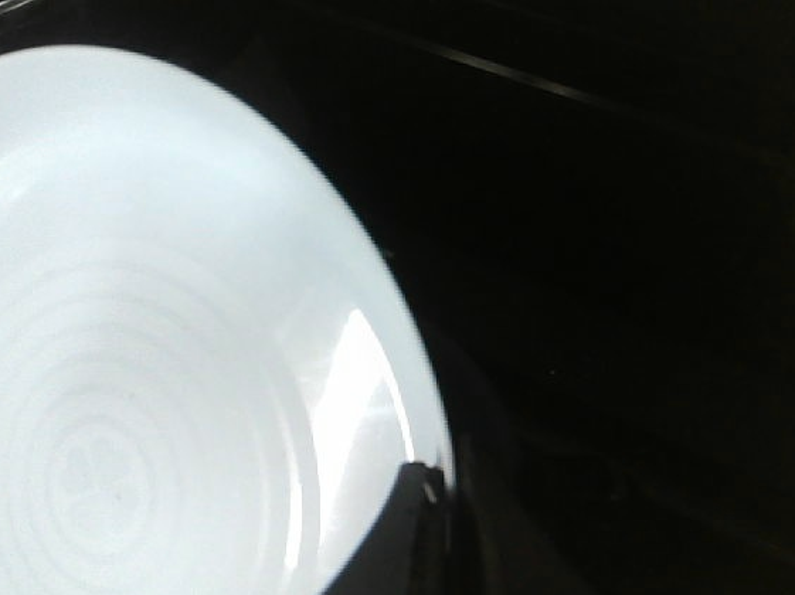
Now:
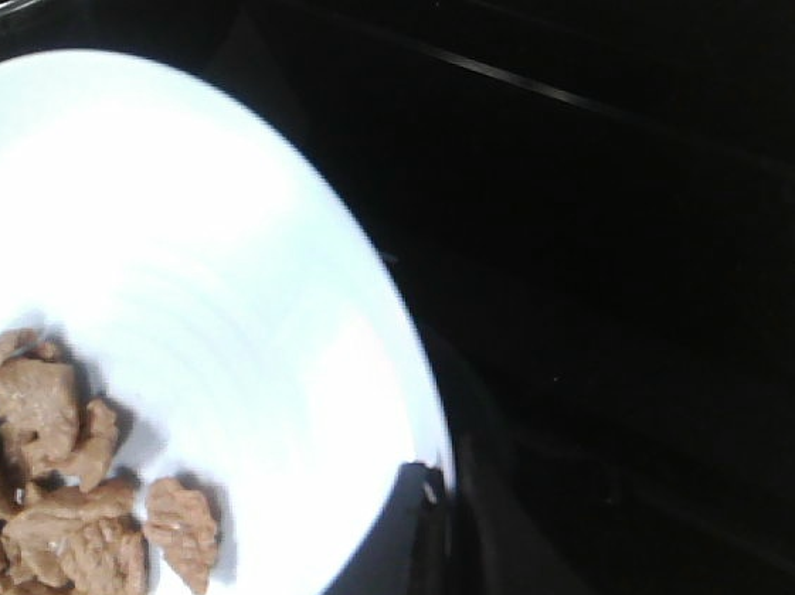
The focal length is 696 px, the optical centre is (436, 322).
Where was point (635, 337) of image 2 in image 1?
[632, 330]
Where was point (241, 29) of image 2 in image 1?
[236, 25]
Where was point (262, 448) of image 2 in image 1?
[257, 441]
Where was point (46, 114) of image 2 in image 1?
[38, 109]
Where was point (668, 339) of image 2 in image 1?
[665, 331]
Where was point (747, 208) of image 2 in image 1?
[744, 200]
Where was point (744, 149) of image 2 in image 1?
[740, 140]
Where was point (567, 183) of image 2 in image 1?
[563, 176]
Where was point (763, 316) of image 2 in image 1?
[760, 307]
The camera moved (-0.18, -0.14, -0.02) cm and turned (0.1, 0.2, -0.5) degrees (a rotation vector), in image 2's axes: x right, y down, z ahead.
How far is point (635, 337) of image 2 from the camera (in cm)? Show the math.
Match in image 1: (632, 330)
Lens distortion: small
Without the rotation = (632, 330) rotated by (-0.1, -0.2, 0.5) degrees = (629, 333)
Shift in x = 629 − 635 = -6 px, too small to triangulate
Estimated depth ≈ 20.4 cm
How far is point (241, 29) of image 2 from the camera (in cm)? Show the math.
Match in image 1: (236, 25)
Lens distortion: small
Without the rotation = (236, 25) rotated by (-0.1, -0.2, 0.5) degrees = (236, 24)
Shift in x = 236 − 241 = -5 px, too small to triangulate
Estimated depth ≈ 24.6 cm
